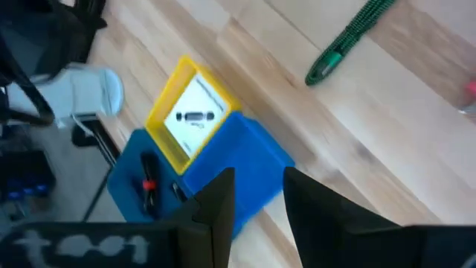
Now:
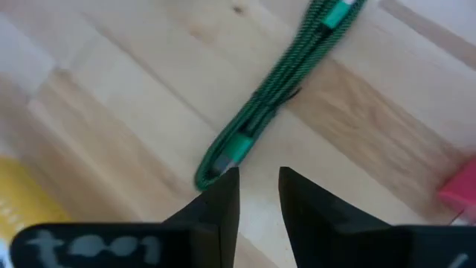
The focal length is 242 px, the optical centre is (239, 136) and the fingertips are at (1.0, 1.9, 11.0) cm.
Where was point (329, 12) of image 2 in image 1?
out of view
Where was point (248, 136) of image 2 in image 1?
[340, 53]
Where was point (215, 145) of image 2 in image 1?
[319, 59]
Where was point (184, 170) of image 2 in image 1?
[299, 75]
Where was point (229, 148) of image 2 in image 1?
[328, 60]
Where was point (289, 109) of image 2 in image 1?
[368, 35]
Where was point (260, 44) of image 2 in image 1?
out of view
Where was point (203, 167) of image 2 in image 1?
[311, 71]
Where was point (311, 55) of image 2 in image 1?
out of view
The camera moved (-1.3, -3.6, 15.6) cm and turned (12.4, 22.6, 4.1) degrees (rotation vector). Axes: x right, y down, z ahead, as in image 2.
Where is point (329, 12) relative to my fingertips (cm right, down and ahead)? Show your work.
Match in image 1: out of view, so can't triangulate
Estimated depth ≈ 15.4 cm
Right of the camera = (x - centre x) × depth / focal length = (329 - 239) × 15.4 / 242 = 5.7 cm
Down from the camera = (y - centre y) × depth / focal length = (12 - 136) × 15.4 / 242 = -7.9 cm
Offset = (right, down, depth) - fingertips = (5.7, -7.9, 15.4) - (1.0, 1.9, 11.0) = (4.7, -9.8, 4.4) cm
Would closing now pinch that exact spot? no
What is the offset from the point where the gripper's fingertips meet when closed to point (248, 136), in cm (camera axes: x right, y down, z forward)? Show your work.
Match in image 1: (340, 53)
Lens distortion: small, but there's too little parallax to triangulate reliably
Estimated depth ≈ 16.1 cm
Right of the camera = (x - centre x) × depth / focal length = (248 - 239) × 16.1 / 242 = 0.6 cm
Down from the camera = (y - centre y) × depth / focal length = (136 - 136) × 16.1 / 242 = 0.0 cm
Offset = (right, down, depth) - fingertips = (0.6, 0.0, 16.1) - (1.0, 1.9, 11.0) = (-0.4, -1.9, 5.1) cm
Would closing now pinch that exact spot? no
